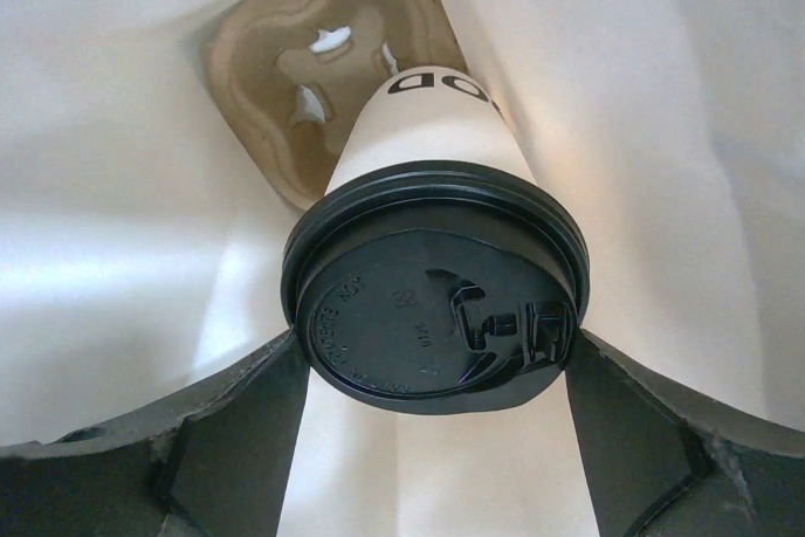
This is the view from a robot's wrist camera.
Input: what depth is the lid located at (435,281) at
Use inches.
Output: 5.0
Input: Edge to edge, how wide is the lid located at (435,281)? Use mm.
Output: 83
